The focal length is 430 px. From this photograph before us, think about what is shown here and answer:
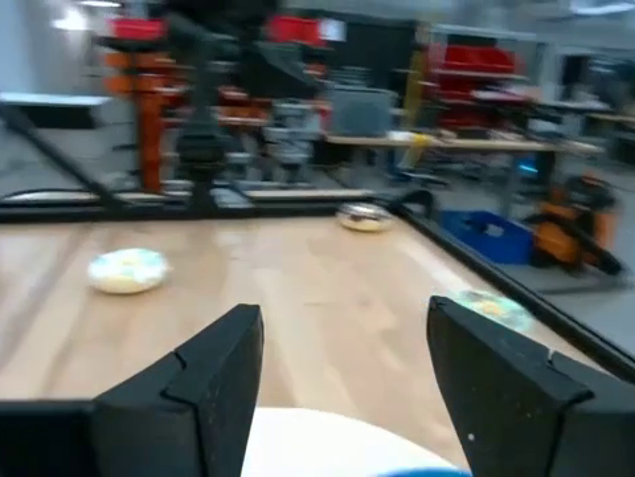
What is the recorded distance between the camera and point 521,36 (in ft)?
13.86

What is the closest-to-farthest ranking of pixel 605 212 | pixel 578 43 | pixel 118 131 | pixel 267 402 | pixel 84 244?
pixel 267 402
pixel 84 244
pixel 118 131
pixel 605 212
pixel 578 43

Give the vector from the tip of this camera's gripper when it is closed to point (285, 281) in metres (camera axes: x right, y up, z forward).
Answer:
(-0.048, -0.034, 0.416)

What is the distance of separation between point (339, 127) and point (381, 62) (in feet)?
5.27

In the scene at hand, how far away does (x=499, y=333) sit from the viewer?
0.272 ft

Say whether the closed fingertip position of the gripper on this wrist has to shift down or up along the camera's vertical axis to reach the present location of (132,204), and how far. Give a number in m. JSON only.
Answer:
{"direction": "up", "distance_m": 0.074}

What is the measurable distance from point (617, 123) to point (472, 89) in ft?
5.54

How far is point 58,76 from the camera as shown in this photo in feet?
12.12

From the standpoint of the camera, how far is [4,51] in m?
3.51

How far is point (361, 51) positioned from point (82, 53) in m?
2.45

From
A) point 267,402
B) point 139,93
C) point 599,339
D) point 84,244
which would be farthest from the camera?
point 139,93

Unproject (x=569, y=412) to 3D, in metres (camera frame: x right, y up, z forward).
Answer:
(0.034, -0.024, 0.058)

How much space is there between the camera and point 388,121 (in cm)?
232.4

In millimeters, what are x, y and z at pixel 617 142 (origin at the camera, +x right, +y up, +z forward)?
(2908, 931, 4198)

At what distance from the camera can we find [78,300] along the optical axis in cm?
44.8

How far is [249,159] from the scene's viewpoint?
226.0 cm

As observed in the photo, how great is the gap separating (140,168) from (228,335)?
242.5 centimetres

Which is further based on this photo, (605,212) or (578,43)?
(578,43)

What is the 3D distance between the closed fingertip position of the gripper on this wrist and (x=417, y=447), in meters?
0.23

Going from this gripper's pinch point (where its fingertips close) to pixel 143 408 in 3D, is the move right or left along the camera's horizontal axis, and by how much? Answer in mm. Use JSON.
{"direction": "left", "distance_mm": 25}

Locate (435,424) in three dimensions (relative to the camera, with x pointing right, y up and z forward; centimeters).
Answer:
(8.8, -13.9, 31.8)

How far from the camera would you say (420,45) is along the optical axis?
3449mm

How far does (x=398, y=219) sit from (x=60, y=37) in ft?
13.36

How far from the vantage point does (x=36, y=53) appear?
141.16 inches

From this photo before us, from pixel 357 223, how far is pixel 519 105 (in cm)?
331.0

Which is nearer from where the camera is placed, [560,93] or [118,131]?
[118,131]

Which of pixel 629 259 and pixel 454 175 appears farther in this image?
pixel 454 175
